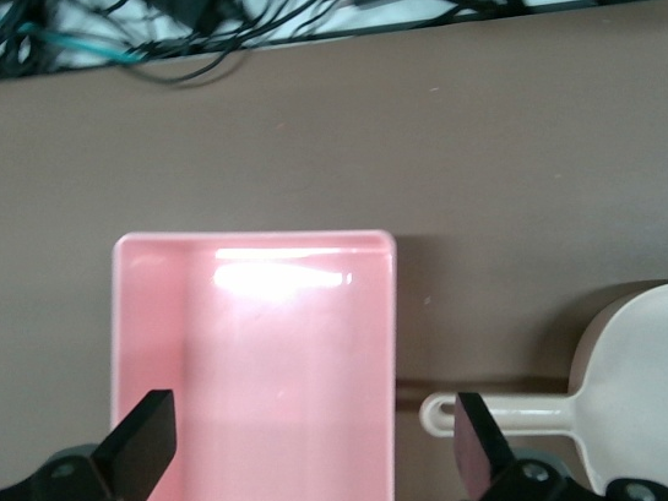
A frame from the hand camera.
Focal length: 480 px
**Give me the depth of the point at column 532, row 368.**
The point at column 532, row 368 sits about 43.9cm away.

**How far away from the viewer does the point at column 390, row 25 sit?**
48.0cm or so.

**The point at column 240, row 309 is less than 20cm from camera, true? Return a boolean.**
false

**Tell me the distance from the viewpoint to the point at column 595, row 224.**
It's about 43.4cm away.

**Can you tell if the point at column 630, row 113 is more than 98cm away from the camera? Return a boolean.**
false

